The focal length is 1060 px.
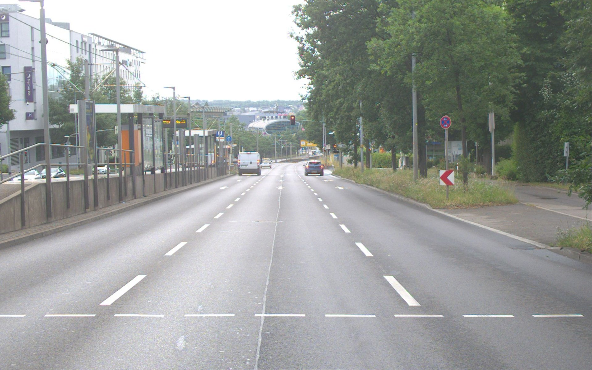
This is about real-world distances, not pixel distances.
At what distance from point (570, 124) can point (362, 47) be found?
10073 mm

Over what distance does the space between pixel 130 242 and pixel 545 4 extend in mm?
32720

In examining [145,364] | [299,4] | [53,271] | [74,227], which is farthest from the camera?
[299,4]

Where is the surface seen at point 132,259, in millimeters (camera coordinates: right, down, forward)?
(-2561, 1233, 16698)

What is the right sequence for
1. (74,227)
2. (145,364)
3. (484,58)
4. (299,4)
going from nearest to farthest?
(145,364)
(74,227)
(484,58)
(299,4)

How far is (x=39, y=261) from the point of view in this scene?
16348mm

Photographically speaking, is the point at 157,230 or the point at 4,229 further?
the point at 157,230

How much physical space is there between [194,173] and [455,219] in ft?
105

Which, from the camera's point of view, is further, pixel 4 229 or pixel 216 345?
pixel 4 229

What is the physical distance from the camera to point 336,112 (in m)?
79.2

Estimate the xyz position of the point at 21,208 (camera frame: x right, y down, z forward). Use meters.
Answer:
(-5.58, 0.55, 21.62)

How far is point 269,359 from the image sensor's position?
330 inches

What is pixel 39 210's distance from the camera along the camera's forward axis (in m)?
22.9

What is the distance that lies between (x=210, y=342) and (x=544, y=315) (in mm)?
3732

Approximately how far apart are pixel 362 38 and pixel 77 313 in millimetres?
34175

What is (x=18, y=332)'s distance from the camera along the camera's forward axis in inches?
382

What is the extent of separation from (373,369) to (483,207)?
1039 inches

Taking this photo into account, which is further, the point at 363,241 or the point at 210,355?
the point at 363,241

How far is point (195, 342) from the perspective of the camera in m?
9.12

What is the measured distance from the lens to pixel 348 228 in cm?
2491

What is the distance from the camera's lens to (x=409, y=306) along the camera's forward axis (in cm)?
1151

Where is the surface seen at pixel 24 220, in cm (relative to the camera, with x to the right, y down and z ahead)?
(-553, 80, 2169)

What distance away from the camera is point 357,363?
26.9 feet
